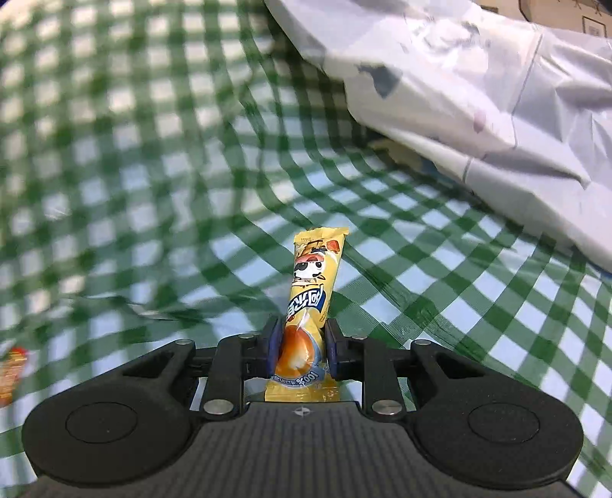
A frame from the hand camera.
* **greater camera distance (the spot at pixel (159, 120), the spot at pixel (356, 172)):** The spot at pixel (356, 172)
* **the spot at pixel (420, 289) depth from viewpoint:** 10 inches
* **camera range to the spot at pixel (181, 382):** 3 inches
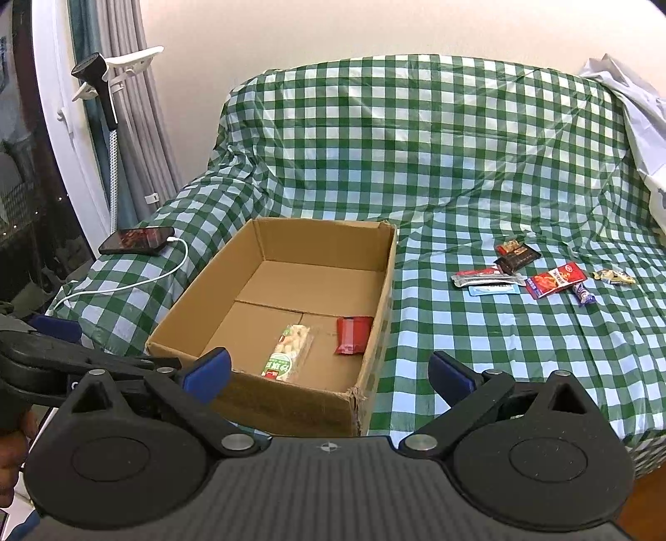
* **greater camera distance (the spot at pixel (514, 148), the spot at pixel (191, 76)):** The spot at pixel (191, 76)
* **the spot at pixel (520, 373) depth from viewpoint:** 15 inches
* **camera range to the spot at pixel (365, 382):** 12 inches
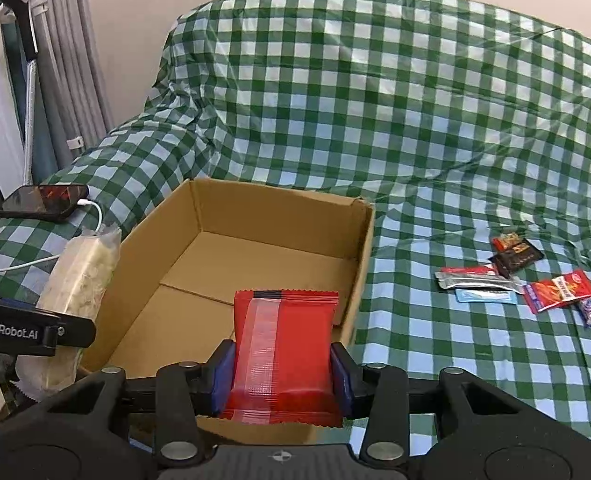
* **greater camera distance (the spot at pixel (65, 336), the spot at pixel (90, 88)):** The spot at pixel (90, 88)
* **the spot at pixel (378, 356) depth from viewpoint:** 16 inches
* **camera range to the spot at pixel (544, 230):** 23 inches
